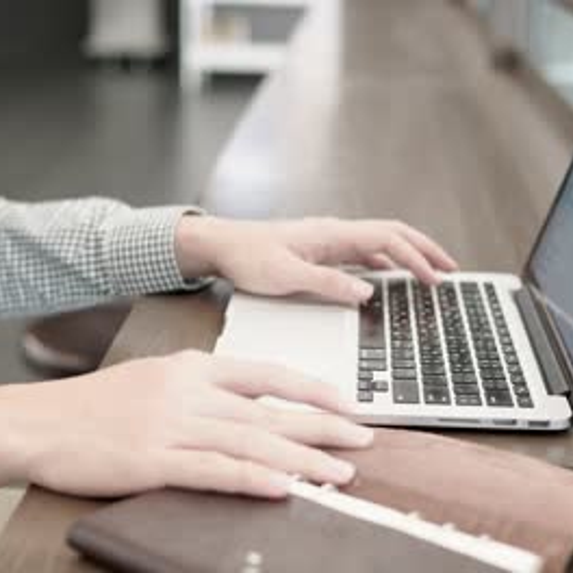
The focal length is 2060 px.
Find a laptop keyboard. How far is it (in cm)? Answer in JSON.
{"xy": [439, 346], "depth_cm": 135.8}
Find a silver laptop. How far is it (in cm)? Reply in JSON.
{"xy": [528, 311], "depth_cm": 144.2}
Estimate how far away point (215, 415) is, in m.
1.153
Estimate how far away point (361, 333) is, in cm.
139.2
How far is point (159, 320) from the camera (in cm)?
147.5
